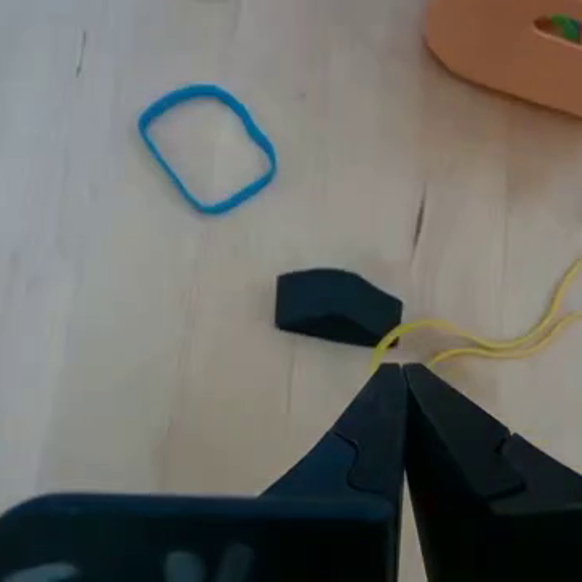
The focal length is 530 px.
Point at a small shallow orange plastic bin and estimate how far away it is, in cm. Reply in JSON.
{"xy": [490, 37], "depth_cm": 22.4}
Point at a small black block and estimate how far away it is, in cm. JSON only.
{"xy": [333, 307], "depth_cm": 21.0}
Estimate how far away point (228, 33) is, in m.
0.247
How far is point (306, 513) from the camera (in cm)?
3.4
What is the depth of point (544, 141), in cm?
26.4
